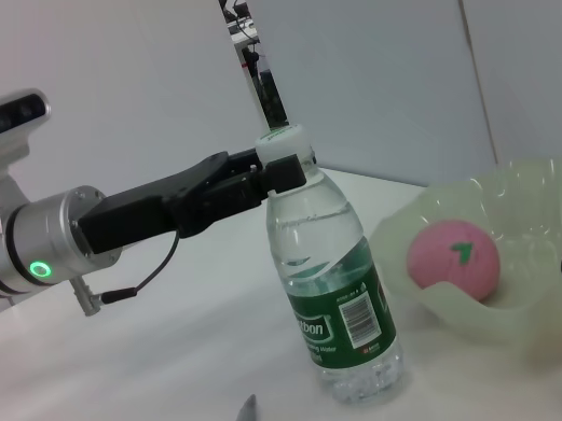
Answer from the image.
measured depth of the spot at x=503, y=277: 0.504 m
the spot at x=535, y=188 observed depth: 0.546 m
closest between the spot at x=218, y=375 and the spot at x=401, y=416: the spot at x=401, y=416
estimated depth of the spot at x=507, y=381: 0.403 m
